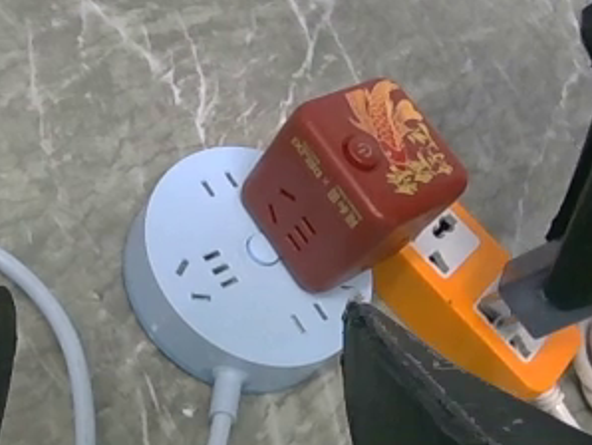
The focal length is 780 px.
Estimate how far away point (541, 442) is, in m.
0.083
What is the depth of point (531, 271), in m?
0.309
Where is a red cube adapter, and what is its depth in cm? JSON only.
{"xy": [354, 177], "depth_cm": 26.9}
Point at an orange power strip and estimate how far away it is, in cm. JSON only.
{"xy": [438, 283], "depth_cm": 33.7}
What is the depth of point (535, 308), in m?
0.310
